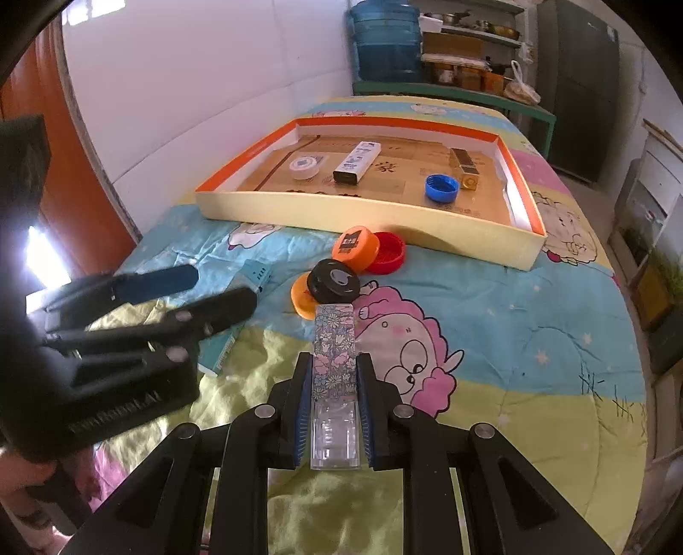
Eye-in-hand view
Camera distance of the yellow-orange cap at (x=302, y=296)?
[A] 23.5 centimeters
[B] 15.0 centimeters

B

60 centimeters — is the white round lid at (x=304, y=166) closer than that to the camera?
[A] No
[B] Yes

B

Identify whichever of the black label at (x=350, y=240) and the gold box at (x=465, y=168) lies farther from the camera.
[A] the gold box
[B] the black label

A

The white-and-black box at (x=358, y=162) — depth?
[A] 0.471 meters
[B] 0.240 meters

B

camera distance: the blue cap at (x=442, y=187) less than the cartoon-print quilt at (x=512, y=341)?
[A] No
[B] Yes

A

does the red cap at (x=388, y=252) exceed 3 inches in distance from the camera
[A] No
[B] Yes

B

